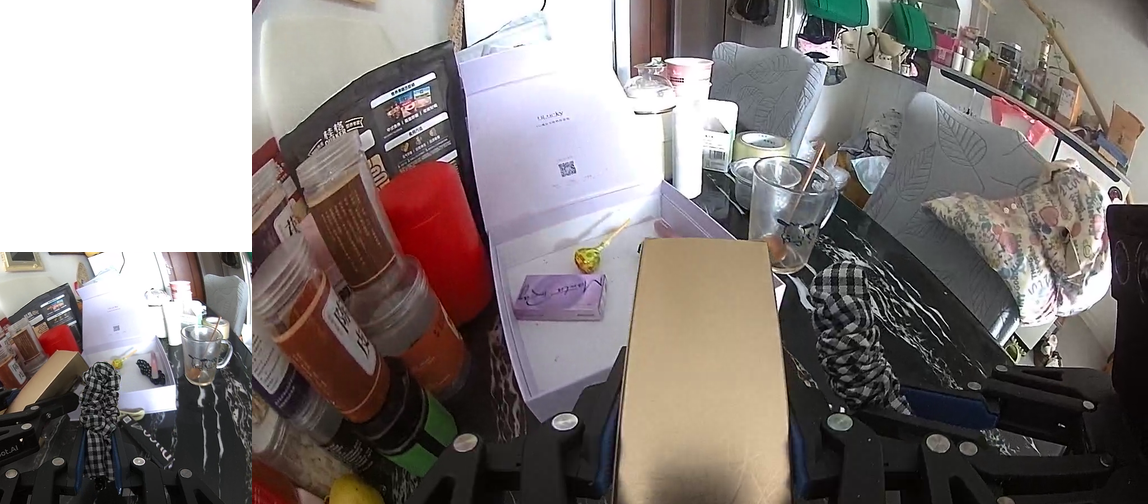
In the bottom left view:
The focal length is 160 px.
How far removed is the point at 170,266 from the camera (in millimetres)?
2919

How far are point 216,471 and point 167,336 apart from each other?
0.437m

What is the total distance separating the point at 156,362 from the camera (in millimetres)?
374

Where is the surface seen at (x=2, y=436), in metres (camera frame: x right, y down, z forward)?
(-0.067, 0.032, 0.062)

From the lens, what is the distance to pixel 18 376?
29.0 cm

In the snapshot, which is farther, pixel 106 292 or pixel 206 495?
pixel 106 292

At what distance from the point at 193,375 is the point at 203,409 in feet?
0.246

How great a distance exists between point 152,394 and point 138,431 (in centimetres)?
6.8

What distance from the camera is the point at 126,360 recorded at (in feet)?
1.490

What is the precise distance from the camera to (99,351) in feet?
1.509

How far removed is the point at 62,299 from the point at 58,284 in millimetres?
389

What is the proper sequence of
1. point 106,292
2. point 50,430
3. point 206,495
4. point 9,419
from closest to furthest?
point 206,495 → point 9,419 → point 50,430 → point 106,292

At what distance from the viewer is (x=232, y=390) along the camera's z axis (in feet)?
0.920

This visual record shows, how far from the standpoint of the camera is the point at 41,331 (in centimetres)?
44.4

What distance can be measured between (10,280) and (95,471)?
697 millimetres

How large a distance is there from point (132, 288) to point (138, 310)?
11.2 cm

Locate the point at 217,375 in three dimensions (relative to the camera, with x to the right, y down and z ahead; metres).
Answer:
(0.219, -0.009, 0.326)

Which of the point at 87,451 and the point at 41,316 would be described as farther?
the point at 41,316

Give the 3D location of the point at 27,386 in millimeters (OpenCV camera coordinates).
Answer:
(-100, 8, 137)

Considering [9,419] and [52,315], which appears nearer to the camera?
[9,419]

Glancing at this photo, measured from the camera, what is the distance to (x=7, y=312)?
0.400 meters

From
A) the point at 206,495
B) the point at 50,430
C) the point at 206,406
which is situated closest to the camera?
the point at 206,495

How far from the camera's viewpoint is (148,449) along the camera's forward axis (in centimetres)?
20.7
